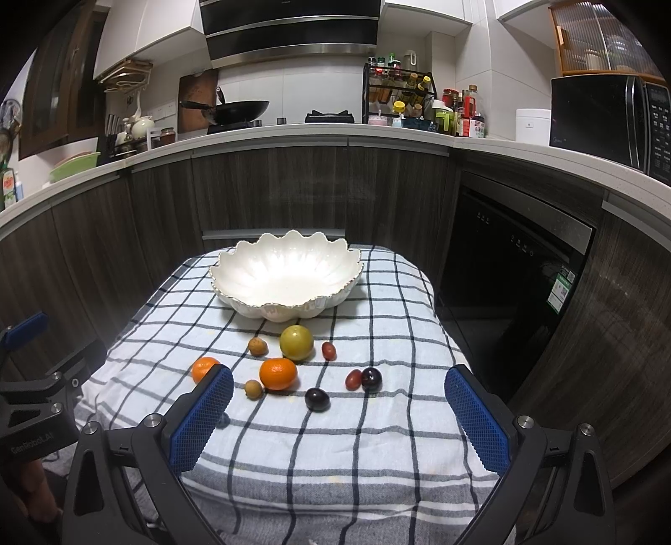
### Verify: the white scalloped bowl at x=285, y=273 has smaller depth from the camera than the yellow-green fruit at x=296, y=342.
no

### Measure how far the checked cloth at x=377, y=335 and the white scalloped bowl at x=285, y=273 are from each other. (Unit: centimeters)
roughly 26.0 centimeters

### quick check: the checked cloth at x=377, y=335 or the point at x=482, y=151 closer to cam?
the checked cloth at x=377, y=335

